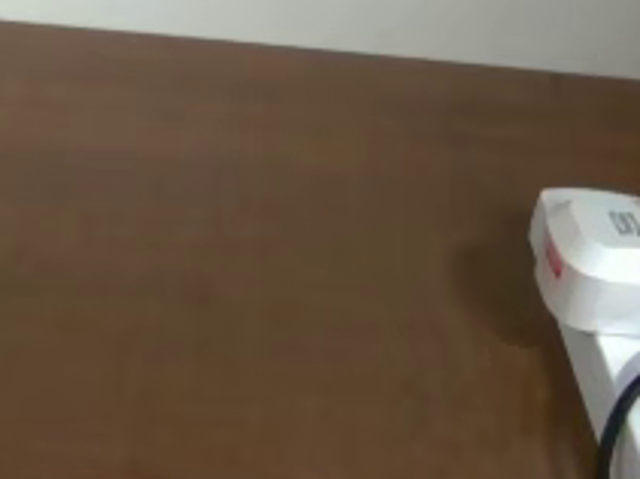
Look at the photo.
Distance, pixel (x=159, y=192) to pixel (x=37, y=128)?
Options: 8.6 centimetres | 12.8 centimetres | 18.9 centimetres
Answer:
8.6 centimetres
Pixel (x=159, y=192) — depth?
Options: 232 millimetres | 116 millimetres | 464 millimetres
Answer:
464 millimetres
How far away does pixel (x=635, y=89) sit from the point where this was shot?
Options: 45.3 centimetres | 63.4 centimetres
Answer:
63.4 centimetres
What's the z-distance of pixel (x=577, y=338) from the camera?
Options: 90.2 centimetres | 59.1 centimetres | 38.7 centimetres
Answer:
38.7 centimetres
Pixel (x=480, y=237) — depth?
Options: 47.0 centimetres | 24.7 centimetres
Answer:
47.0 centimetres
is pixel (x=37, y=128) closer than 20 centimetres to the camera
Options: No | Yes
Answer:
No
